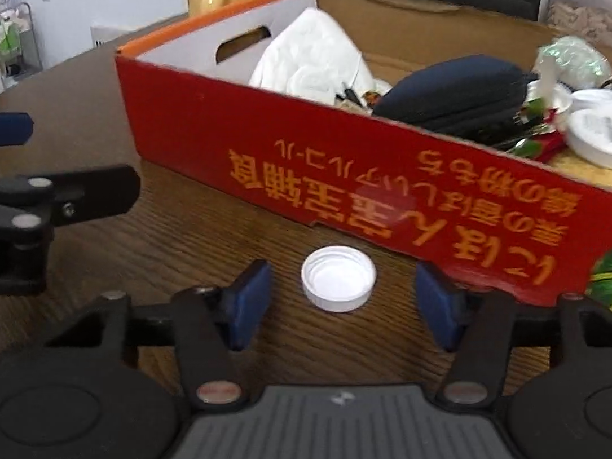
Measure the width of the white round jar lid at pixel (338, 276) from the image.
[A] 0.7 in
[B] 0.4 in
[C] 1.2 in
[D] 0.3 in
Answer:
C
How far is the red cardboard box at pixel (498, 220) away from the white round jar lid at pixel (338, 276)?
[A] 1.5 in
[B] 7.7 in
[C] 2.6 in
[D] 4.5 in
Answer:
C
